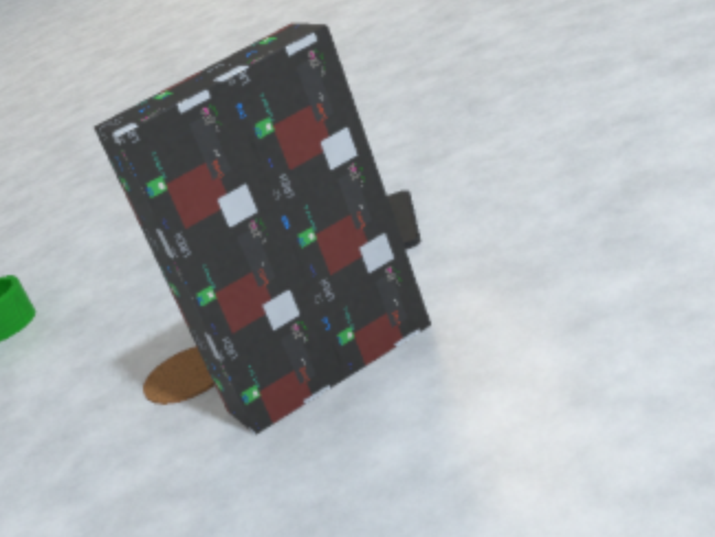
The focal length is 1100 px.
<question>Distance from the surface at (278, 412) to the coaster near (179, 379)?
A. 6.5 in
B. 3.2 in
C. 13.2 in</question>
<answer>A.</answer>
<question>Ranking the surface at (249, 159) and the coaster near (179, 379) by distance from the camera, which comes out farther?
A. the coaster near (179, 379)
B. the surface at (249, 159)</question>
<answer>A.</answer>
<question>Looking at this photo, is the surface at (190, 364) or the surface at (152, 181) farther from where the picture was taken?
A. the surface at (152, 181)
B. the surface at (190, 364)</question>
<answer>B.</answer>
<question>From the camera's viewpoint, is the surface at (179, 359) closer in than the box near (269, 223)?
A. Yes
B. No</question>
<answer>B.</answer>
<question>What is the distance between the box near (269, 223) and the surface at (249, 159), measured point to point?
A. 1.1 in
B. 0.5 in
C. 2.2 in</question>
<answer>C.</answer>
